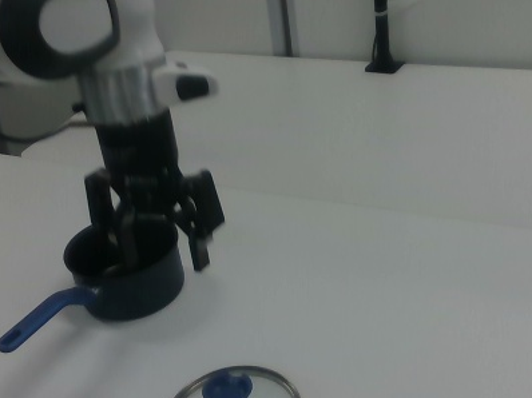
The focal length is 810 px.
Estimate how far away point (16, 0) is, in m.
0.640
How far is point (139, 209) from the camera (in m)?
0.828
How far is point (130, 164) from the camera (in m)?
0.777
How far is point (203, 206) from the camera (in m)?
0.789
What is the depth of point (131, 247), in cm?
87.7
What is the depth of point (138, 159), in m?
0.775
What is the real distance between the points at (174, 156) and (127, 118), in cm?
6.2
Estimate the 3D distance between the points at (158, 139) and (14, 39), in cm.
17.7
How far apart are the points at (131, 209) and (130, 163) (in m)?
0.071
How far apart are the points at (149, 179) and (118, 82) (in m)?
0.109
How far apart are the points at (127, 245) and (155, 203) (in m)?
0.086
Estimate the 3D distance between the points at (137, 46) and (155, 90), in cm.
4.3
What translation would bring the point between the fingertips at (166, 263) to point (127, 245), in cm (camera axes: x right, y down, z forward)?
-4.3, -2.0, 1.0
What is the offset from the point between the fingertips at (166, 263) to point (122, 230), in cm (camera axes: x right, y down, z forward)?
-4.7, -3.5, 0.3
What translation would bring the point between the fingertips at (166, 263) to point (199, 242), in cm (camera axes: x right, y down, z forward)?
3.9, -2.3, -4.3
